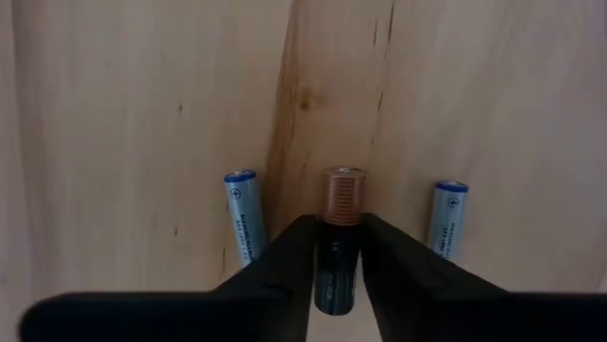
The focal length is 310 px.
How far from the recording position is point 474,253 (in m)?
0.112

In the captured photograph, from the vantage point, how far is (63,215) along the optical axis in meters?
0.099

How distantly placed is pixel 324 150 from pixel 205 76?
43mm

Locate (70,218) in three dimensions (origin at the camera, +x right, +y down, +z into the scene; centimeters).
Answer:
(-7.7, 1.4, 9.9)

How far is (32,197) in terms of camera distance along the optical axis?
9.7 cm

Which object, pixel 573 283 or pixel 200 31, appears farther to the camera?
pixel 573 283

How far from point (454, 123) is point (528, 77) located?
28 mm

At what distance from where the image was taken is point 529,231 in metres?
0.111

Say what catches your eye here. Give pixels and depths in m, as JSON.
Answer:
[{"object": "black-and-copper battery", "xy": [340, 238], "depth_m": 0.089}, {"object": "counter", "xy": [142, 115], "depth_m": 0.094}]

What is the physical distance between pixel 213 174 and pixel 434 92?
0.076 m

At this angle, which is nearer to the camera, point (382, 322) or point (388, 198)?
point (382, 322)

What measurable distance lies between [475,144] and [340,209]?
0.053 meters

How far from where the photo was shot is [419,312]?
61 mm

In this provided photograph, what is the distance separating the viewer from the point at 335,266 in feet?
0.297

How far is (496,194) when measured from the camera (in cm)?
10.7

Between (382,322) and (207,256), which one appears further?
(207,256)

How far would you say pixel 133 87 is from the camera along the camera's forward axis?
9.2 cm

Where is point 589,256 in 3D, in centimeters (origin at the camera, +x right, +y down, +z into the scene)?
(10.7, 3.1, 11.5)
